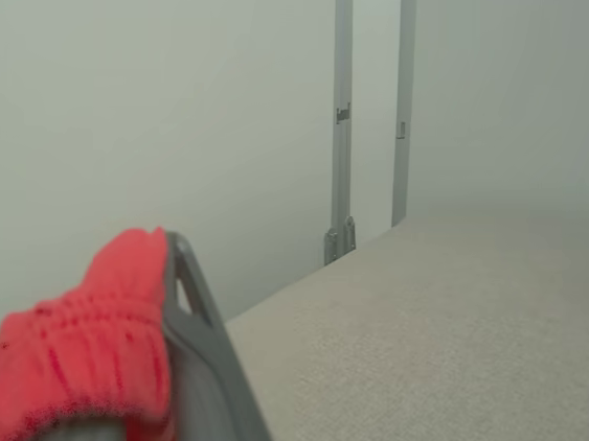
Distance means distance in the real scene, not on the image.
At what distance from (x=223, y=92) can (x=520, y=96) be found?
1.697 feet

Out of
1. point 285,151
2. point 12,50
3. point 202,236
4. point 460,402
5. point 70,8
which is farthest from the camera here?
point 285,151

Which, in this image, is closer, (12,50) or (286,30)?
(12,50)

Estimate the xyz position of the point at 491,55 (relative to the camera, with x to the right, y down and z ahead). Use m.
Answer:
(0.339, -0.293, 1.019)

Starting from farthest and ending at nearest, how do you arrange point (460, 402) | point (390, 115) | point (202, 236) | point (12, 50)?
point (390, 115)
point (202, 236)
point (12, 50)
point (460, 402)

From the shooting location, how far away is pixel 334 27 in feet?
3.646

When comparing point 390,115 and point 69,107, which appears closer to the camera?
point 69,107

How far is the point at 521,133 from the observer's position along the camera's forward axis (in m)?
1.025

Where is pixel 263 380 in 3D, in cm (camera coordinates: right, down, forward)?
(-3.0, 15.3, 49.5)

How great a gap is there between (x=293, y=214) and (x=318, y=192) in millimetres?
93

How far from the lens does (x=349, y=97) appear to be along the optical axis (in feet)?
4.012

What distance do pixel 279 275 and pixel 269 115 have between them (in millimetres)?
360

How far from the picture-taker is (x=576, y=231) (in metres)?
0.839

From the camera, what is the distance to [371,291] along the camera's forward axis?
26.17 inches

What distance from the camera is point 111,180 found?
29.16 inches

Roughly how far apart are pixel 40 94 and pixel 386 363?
519 mm

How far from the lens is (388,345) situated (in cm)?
54.8

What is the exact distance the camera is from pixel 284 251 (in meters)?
1.162

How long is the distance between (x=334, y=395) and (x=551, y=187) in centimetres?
71.3

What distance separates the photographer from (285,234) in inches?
45.32

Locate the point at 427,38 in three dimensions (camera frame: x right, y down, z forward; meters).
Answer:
(0.248, -0.354, 1.083)

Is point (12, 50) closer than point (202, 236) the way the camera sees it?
Yes

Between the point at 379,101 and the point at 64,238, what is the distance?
2.498 ft
